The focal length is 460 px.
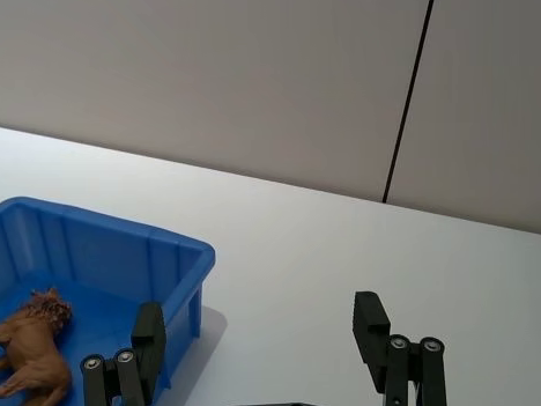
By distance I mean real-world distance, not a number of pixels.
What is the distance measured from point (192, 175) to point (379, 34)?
0.851 ft

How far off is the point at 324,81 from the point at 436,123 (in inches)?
4.84

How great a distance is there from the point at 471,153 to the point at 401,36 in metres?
0.140

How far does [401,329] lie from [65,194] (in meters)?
0.367

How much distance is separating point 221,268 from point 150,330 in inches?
10.23

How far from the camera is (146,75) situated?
535 millimetres

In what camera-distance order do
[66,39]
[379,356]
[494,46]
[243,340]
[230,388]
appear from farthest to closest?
[66,39] → [494,46] → [243,340] → [230,388] → [379,356]

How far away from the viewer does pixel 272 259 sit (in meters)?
0.425

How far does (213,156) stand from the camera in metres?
0.564

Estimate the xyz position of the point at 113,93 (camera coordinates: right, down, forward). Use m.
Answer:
(-0.196, -0.138, 0.557)

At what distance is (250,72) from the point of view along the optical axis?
50.0 cm

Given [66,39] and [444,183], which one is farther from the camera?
[66,39]

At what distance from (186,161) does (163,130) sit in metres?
0.048

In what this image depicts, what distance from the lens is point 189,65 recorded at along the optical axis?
0.515 m

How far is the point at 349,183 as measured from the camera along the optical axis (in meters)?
0.533

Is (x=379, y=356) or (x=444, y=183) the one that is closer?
(x=379, y=356)

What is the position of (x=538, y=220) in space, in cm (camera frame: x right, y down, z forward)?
(28.2, 1.8, 49.4)

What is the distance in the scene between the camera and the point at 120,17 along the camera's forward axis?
508mm

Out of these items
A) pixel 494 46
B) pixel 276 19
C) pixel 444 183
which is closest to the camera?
pixel 494 46

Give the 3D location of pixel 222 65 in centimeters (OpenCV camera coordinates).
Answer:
(-5.4, -15.4, 50.5)

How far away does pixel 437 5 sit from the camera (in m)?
0.422

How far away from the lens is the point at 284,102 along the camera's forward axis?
0.507 metres

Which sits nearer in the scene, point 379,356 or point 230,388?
point 379,356
